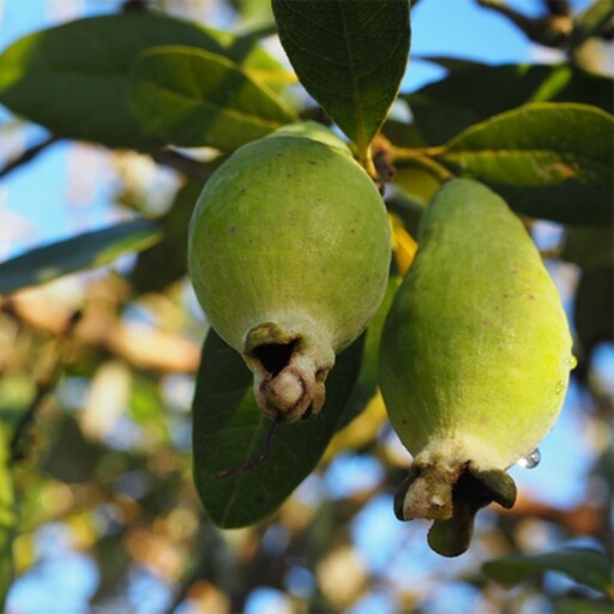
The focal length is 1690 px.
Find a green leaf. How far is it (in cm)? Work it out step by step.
Position in the image: (248, 432)
Edge pixels: (208, 513), (361, 338)
Size in pixels = √((361 - 208)² + (513 - 338)²) = 232 px
Real size ≈ 4.7 cm
Distance = focal length × real size / size in pixels = 1690 × 4.7 / 232 = 34.2 cm
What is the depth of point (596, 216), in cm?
36.6
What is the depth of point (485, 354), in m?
0.27
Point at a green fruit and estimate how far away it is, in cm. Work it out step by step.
Position in the image: (470, 359)
Edge pixels: (456, 553), (485, 190)
Size in pixels = √((485 - 456)² + (553 - 190)²) = 364 px
Real size ≈ 6.0 cm
Distance = focal length × real size / size in pixels = 1690 × 6.0 / 364 = 27.9 cm
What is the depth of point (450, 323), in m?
0.28
